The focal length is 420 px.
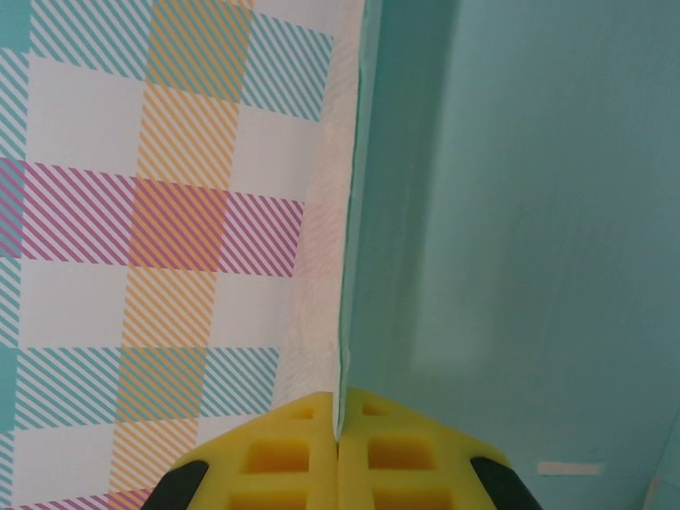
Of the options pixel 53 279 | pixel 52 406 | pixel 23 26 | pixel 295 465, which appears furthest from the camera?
pixel 52 406

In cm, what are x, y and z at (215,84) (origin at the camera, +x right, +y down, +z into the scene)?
(-11.5, -16.7, 40.2)

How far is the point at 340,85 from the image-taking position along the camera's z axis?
0.387 meters

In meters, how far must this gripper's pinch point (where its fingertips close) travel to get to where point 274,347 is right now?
0.414

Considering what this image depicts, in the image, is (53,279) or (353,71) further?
(53,279)

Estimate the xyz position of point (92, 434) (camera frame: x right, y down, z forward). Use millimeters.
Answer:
(-255, 188, 437)

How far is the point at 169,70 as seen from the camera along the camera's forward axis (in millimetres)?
385

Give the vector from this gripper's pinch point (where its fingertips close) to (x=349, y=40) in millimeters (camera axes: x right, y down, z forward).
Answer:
(13, -231, 285)

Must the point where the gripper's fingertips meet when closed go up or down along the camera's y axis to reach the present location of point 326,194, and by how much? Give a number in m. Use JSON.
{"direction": "up", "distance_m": 0.093}

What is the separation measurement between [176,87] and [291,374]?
0.304 metres

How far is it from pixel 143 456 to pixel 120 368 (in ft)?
0.372

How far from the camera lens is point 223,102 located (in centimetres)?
40.9

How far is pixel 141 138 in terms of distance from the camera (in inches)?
15.35

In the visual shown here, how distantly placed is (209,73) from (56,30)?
12.5 cm

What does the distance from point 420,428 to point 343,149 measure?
1.059 ft

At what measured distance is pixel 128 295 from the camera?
0.418 meters

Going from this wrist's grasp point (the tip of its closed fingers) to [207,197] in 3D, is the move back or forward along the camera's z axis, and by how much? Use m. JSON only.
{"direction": "forward", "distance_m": 0.332}

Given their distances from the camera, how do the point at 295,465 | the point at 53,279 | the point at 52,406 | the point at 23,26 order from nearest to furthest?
the point at 295,465 → the point at 23,26 → the point at 53,279 → the point at 52,406

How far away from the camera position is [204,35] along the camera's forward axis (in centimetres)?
38.9

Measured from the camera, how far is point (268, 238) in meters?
0.459

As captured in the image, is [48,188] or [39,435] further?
[39,435]

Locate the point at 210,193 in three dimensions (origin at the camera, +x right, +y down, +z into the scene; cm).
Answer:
(-12.6, -6.4, 42.5)

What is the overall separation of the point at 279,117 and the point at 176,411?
1.126 feet

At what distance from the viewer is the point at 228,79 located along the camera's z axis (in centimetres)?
40.6

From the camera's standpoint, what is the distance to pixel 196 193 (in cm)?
42.0

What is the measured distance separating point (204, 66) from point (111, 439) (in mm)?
400
